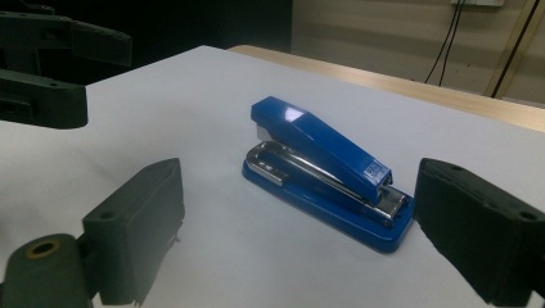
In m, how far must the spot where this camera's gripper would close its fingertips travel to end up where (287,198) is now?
0.100

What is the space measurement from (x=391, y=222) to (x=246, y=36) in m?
1.015

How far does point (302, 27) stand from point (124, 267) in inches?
63.97

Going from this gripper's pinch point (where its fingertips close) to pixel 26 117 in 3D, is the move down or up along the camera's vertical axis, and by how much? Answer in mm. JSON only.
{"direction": "up", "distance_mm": 24}

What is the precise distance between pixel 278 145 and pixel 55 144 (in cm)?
25.3

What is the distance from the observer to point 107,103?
373mm

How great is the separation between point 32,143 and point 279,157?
0.933 ft

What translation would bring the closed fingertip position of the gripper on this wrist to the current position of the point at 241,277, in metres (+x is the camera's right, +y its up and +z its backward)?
(-0.027, -0.068, -0.055)

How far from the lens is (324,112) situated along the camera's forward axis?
315mm

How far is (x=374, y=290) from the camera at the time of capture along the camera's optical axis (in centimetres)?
15.5

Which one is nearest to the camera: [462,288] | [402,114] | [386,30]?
[462,288]

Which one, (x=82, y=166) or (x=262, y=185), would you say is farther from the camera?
(x=82, y=166)

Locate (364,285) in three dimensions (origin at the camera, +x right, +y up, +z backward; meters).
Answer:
(0.052, -0.075, -0.158)

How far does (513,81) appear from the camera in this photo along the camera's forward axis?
3.658ft

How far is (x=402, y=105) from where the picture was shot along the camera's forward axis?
0.313m

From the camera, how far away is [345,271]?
0.165 m

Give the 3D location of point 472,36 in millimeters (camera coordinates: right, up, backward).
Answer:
(805, 471, -1113)

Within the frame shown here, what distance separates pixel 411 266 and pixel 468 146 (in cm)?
14.5

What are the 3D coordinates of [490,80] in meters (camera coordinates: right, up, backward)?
(0.912, 0.307, -1.158)

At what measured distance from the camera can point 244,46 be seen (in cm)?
60.2

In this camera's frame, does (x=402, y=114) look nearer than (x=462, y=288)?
No

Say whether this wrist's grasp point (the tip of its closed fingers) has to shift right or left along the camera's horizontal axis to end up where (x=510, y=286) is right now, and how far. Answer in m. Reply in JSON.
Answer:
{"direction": "right", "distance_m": 0.045}

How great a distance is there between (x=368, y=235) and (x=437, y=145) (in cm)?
13.4

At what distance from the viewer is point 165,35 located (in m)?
0.837

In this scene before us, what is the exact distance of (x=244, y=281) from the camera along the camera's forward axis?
165 millimetres

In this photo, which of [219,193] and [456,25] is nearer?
[219,193]

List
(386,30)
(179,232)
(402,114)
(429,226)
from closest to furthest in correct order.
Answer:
(429,226) < (179,232) < (402,114) < (386,30)
